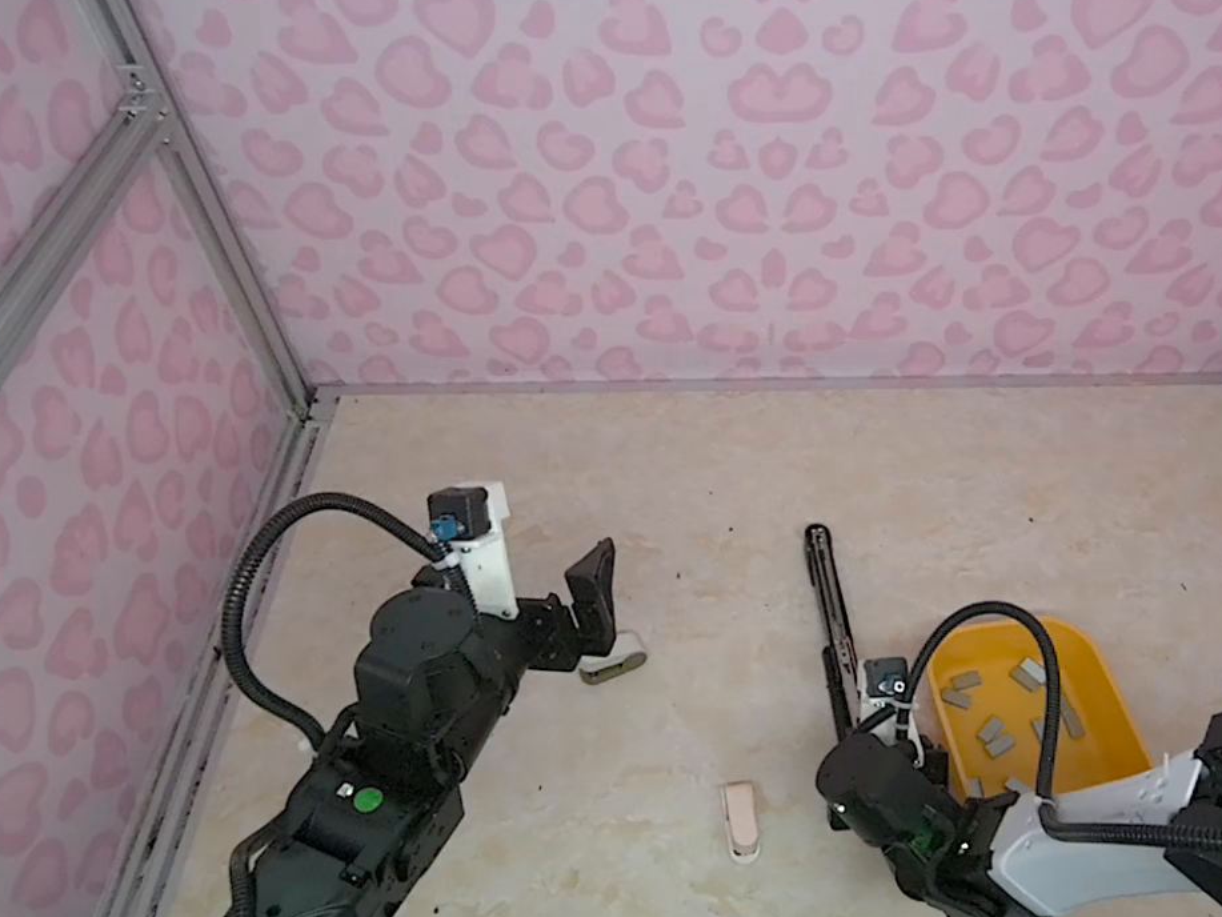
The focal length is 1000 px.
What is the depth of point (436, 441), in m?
1.191
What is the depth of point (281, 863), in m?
0.524
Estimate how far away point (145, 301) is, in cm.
97.6
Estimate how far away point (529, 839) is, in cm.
88.6
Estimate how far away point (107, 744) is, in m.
0.911
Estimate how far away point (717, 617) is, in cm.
102.8
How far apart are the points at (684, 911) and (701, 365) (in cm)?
64.8
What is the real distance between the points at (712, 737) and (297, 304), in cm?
69.7
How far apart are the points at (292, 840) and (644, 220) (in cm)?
74.4
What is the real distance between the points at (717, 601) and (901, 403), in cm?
36.5
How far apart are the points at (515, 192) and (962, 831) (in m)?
0.768
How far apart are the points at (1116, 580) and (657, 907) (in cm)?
57.6
